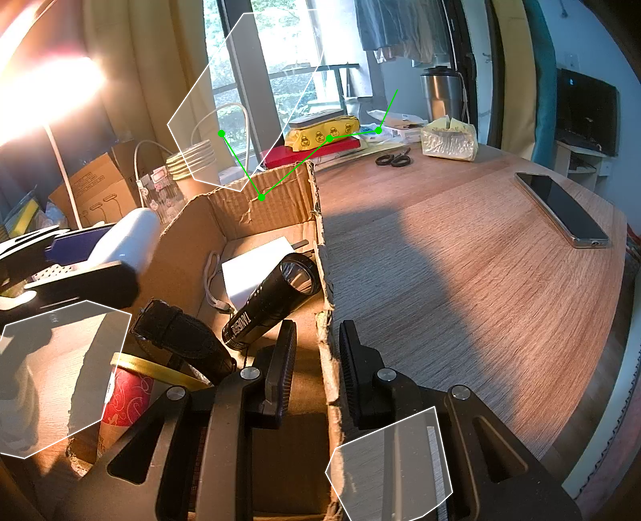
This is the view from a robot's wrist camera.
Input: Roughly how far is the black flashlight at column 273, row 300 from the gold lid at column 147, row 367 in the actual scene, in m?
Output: 0.063 meters
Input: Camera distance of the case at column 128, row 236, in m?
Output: 0.081 meters
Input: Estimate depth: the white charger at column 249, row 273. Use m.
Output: 0.171 meters
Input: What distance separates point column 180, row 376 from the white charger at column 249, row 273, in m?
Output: 0.096 meters
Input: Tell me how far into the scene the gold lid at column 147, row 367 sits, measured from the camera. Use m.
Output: 0.076 meters
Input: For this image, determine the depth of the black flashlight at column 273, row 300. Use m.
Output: 0.106 meters
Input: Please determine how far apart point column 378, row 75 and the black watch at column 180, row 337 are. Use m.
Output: 2.404 meters
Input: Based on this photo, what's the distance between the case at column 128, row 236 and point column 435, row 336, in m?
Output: 0.169 meters
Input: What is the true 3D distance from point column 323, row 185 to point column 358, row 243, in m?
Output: 0.159 meters
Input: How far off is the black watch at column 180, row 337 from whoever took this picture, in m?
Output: 0.098 meters
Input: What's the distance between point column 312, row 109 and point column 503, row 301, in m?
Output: 2.436 meters
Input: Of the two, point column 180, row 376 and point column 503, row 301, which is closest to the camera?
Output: point column 180, row 376
